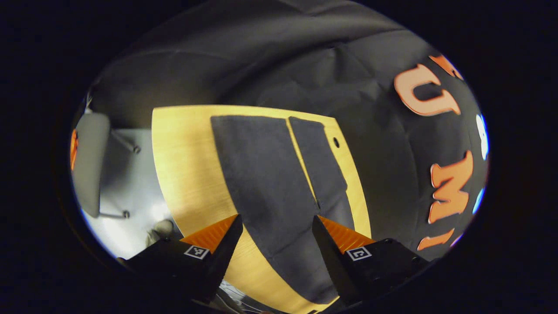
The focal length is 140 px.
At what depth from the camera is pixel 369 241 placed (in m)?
0.072

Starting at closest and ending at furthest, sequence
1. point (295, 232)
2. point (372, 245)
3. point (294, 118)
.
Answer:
point (372, 245) → point (295, 232) → point (294, 118)

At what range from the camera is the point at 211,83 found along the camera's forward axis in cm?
51.9

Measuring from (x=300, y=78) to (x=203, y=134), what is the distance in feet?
2.341

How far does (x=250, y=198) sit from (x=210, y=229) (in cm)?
14.2

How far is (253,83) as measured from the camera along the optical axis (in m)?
0.691

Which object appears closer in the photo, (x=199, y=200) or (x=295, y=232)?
(x=199, y=200)

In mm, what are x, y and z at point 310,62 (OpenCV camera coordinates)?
(177, -614, 578)

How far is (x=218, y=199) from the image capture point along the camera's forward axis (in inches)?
7.94

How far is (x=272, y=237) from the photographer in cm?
23.2

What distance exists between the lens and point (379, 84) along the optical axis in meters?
0.476

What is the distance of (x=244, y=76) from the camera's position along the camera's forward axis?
0.595 m

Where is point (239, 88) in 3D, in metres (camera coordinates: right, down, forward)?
(-0.223, -0.466, 0.688)

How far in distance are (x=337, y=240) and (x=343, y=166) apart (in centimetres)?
56.3

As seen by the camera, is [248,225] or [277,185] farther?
[277,185]

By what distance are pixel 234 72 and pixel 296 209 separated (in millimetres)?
697

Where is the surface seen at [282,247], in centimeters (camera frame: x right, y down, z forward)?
(0.7, 20.5, 23.3)

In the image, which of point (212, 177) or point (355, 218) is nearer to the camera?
point (212, 177)

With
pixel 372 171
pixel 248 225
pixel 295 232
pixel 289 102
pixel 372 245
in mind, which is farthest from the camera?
pixel 289 102

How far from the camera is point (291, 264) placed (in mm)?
222

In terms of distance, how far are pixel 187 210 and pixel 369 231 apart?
0.965 m

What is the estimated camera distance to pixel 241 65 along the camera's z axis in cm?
49.2

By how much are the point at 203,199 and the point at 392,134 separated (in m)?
0.769
